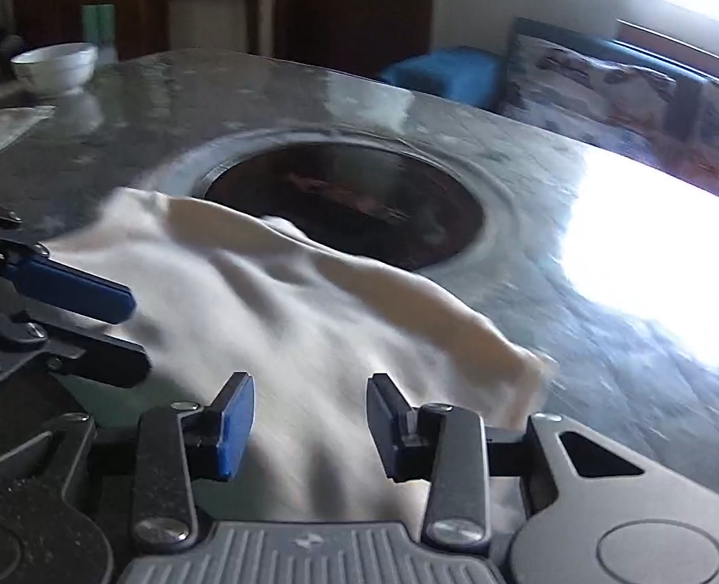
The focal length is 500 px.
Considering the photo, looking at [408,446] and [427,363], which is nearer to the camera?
[408,446]

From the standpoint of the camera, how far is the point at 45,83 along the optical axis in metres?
0.549

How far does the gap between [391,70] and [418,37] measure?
38.61 inches

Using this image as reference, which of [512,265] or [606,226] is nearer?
[512,265]

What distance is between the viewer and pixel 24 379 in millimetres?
210

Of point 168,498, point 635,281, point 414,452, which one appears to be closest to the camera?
point 168,498

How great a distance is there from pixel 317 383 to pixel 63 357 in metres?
0.100

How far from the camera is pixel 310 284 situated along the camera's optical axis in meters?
0.262

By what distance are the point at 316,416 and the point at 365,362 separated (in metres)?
0.039

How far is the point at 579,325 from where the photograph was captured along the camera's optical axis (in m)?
0.292

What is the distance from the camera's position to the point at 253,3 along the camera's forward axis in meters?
2.209

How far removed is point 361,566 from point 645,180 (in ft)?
1.962

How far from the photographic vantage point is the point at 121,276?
0.242 metres

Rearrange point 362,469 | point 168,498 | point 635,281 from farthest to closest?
point 635,281 > point 362,469 > point 168,498

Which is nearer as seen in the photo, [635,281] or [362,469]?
[362,469]

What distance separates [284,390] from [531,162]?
16.20 inches

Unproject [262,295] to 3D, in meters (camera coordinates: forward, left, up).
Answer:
(0.248, 0.049, -0.002)

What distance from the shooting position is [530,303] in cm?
30.5

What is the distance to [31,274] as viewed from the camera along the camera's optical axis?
17.0cm

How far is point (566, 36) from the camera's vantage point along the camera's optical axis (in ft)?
5.247

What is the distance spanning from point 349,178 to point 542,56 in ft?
4.970

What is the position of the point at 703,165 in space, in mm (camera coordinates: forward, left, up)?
(1416, -1226, 416)

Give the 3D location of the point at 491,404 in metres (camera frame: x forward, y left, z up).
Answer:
(0.212, -0.059, -0.050)
